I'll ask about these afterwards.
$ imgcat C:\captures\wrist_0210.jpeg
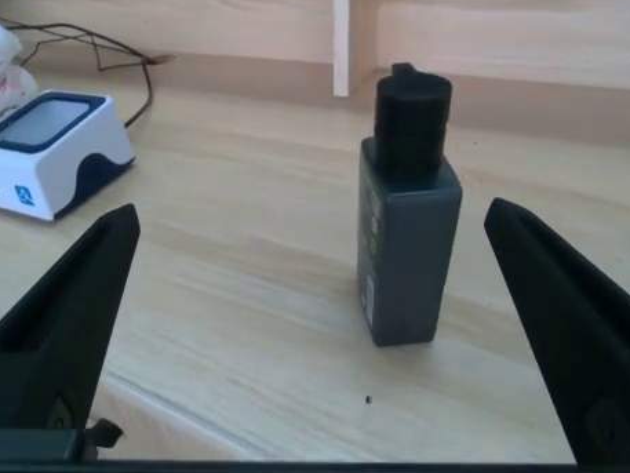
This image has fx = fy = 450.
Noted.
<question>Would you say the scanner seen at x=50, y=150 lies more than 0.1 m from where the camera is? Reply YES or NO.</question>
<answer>YES</answer>
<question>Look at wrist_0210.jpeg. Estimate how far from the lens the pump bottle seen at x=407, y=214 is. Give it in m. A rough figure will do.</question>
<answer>~0.20 m</answer>
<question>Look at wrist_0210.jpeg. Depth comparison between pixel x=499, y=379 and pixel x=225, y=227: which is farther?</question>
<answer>pixel x=225, y=227</answer>
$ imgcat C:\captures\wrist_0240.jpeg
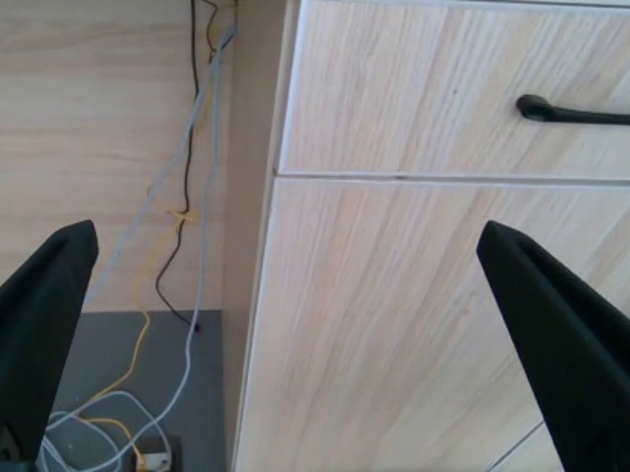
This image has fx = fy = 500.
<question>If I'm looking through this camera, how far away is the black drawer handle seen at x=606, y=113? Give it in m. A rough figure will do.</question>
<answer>~0.36 m</answer>
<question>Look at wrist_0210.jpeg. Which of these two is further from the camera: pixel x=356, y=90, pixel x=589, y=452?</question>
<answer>pixel x=356, y=90</answer>
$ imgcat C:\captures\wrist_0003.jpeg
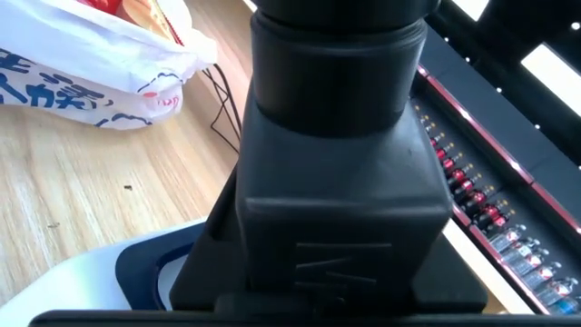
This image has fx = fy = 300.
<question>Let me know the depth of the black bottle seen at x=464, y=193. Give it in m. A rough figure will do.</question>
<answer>~1.59 m</answer>
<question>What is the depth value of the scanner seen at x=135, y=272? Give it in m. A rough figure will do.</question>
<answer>~0.10 m</answer>
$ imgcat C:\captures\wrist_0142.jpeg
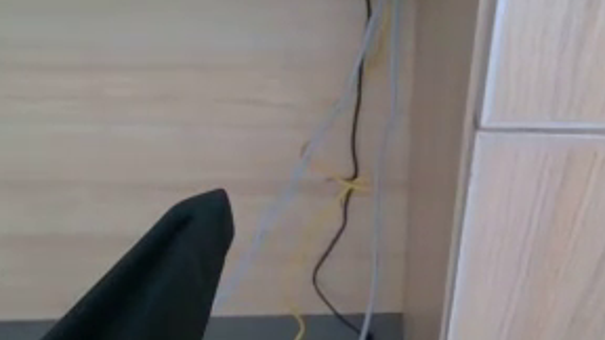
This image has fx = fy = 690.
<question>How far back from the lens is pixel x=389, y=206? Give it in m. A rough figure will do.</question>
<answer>~1.07 m</answer>
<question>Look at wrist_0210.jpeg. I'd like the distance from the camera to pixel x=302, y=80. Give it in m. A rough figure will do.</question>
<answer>~0.57 m</answer>
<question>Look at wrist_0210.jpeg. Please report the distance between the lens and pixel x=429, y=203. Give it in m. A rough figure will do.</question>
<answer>~0.20 m</answer>
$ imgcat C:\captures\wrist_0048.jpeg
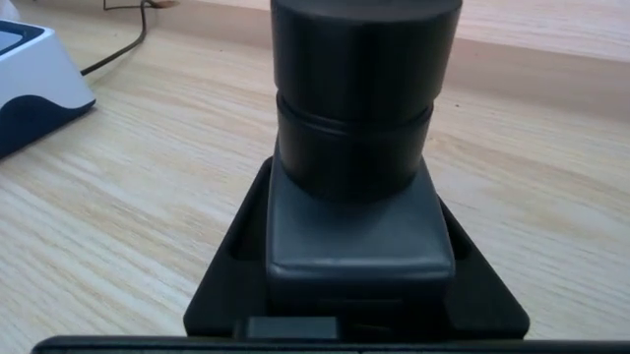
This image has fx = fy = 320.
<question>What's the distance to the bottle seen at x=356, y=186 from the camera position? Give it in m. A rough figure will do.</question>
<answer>~0.07 m</answer>
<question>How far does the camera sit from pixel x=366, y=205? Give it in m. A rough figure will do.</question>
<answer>~0.07 m</answer>
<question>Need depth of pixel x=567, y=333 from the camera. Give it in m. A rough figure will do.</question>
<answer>~0.14 m</answer>
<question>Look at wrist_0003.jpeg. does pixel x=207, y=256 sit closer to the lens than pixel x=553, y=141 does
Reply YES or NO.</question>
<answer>YES</answer>
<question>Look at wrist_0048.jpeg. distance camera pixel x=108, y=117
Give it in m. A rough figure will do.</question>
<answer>~0.29 m</answer>
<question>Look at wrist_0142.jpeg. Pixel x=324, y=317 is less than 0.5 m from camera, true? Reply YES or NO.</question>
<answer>NO</answer>
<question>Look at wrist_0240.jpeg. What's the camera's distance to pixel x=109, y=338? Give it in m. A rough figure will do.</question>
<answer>~1.15 m</answer>
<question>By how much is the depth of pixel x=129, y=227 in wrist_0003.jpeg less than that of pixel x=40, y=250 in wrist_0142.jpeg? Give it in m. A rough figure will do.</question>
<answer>1.03 m</answer>
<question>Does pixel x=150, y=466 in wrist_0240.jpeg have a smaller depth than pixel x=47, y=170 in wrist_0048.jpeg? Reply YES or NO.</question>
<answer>NO</answer>
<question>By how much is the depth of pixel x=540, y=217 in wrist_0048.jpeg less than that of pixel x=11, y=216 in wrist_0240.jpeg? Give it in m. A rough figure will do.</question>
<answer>0.78 m</answer>
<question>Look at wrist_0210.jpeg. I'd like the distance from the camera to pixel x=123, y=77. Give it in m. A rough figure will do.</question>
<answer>~0.64 m</answer>
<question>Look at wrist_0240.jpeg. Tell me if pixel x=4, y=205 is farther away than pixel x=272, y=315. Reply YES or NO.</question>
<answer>YES</answer>
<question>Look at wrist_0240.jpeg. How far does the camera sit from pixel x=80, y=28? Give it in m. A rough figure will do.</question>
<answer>~0.75 m</answer>
